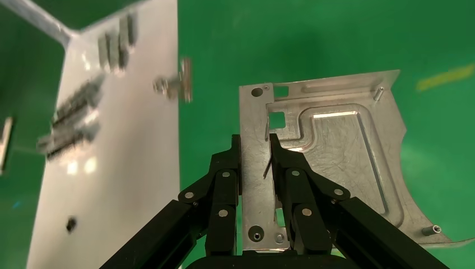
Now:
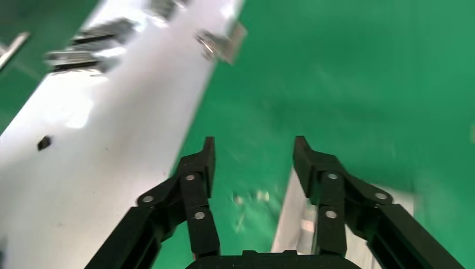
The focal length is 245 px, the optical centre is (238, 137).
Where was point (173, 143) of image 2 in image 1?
[175, 184]
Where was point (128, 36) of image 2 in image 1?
[96, 97]
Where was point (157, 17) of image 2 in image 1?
[114, 67]
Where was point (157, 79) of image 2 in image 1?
[138, 129]
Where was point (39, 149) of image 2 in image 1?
[69, 231]
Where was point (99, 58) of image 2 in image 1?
[81, 129]
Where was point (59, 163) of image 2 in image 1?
[90, 239]
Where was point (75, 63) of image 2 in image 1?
[63, 142]
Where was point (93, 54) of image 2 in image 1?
[75, 128]
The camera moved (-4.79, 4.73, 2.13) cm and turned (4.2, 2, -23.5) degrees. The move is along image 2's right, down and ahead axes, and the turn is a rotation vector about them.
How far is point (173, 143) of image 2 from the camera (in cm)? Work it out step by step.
Match in image 1: (175, 184)
Lens distortion: small
With the camera's turn undone = (175, 184) rotated by (-4.2, -2, 23.5) degrees = (148, 171)
Shift in y = 171 - 143 = 28 px
Pixels from centre = 171 - 137 = 34 px
Depth = (focal length * move down - pixels from centre * move ahead) / shift = (245 * 4.73 - 34 * 2.13) / 28 = (1158.85 - 72.42) / 28 = 1086.43 / 28 = 38.8 cm
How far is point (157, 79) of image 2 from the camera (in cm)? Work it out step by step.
Match in image 1: (138, 129)
Lens distortion: small
With the camera's turn undone = (138, 129) rotated by (-4.2, -2, 23.5) degrees = (137, 105)
Shift in y = 105 - 79 = 26 px
Pixels from centre = 105 - 137 = -32 px
Depth = (focal length * move down - pixels from centre * move ahead) / shift = (245 * 4.73 - (-32) * 2.13) / 26 = (1158.85 - (-68.16)) / 26 = 1227.01 / 26 = 47.2 cm
